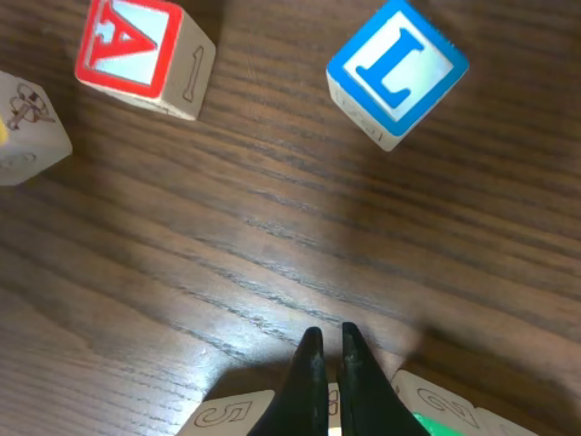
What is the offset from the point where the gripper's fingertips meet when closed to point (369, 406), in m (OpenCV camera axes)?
(0.005, -0.006, -0.036)

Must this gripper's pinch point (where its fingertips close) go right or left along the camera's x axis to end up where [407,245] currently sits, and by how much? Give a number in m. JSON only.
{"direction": "right", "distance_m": 0.035}

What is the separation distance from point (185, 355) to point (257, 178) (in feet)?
0.24

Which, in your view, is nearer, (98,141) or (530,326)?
(530,326)

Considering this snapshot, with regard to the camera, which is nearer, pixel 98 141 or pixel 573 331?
pixel 573 331

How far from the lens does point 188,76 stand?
5.24 inches

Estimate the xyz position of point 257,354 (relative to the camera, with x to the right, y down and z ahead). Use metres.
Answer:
(-0.012, 0.051, 0.149)

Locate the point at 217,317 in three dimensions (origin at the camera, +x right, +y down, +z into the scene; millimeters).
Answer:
(-27, 38, 151)

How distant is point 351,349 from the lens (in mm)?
78

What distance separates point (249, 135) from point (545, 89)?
107mm

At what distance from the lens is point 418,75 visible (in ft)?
0.35

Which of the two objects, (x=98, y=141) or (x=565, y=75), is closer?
(x=565, y=75)

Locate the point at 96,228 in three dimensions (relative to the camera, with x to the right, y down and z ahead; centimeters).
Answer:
(-7.5, 0.4, 15.7)

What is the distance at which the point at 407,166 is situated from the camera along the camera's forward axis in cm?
13.9

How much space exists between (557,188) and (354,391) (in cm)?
11.4

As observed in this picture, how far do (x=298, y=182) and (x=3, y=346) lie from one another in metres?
0.14

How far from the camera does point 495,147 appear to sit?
0.439 feet

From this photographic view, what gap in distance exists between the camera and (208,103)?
14.9cm

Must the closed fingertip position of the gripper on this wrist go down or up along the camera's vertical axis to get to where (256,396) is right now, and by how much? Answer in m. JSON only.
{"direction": "down", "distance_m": 0.032}

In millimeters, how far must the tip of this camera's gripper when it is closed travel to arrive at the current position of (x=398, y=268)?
58

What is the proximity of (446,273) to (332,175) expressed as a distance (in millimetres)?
54

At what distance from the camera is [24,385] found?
0.16 metres

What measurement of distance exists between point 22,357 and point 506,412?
0.19 metres

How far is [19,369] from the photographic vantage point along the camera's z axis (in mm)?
164

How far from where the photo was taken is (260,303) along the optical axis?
148 millimetres
